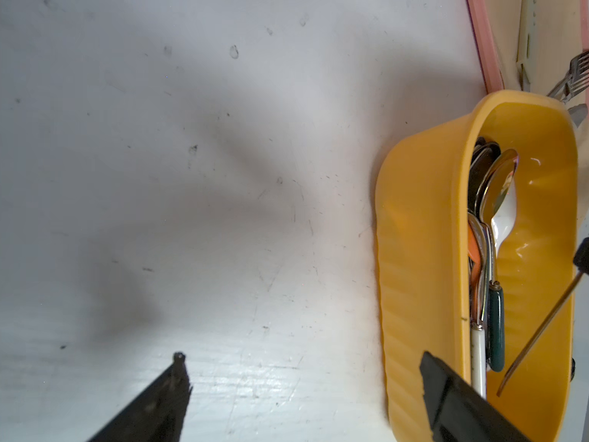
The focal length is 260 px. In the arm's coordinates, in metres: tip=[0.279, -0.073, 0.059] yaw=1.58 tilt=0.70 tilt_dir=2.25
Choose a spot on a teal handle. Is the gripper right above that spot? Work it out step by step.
Teal handle: at (496, 320)
Where the gripper would land: (254, 322)
Offset right in the image ≈ 0.216 m
Offset up in the image ≈ -0.038 m
Image right, in the arm's axes = (cos(yaw), sin(yaw)) = (cos(1.58), sin(1.58)) = (-0.009, 1.000)
Image up, in the arm's axes = (-sin(yaw), cos(yaw)) = (-1.000, -0.009)
Move = offset right × image right + offset up × image up = 0.216 × (-0.009, 1.000) + (-0.038) × (-1.000, -0.009) = (0.036, 0.216) m
New position = tip + move = (0.279, -0.073) + (0.036, 0.216) = (0.315, 0.143) m
Length of the move = √(0.036² + 0.216²) = 0.219 m
Lined up (within 0.02 m)? 0.219 ≥ 0.02, so no
